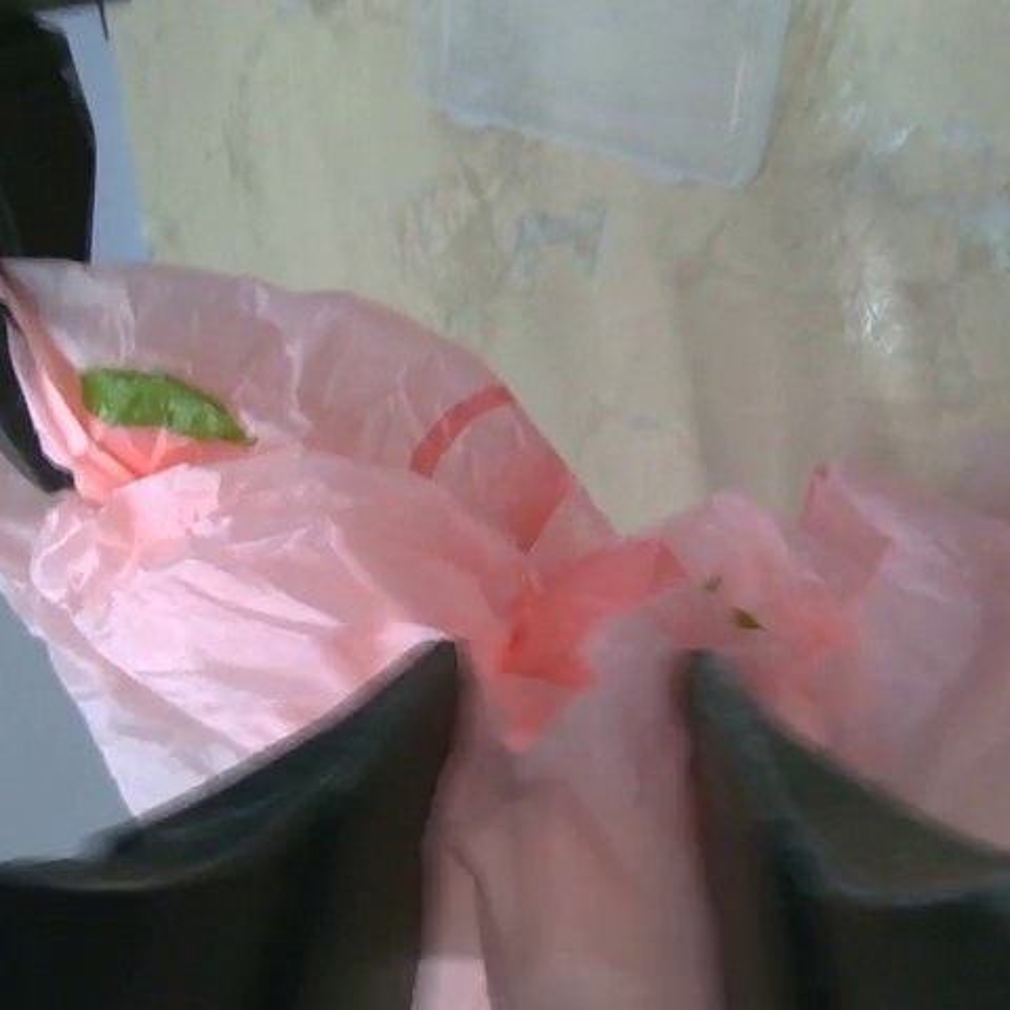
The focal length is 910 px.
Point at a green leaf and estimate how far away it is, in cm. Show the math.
Pixel: (131, 398)
Edge pixels: (82, 389), (231, 415)
Apparent span = sqrt((231 - 82)^2 + (415 - 389)^2) = 151 px
True span ≈ 2.9 cm
Distance = focal length * true span / apparent span = 910 * 2.9 / 151 = 17.5 cm
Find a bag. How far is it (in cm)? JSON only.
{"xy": [325, 514], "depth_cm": 14.7}
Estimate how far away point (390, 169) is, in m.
0.455
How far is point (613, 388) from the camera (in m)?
0.372
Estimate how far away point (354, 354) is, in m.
0.174
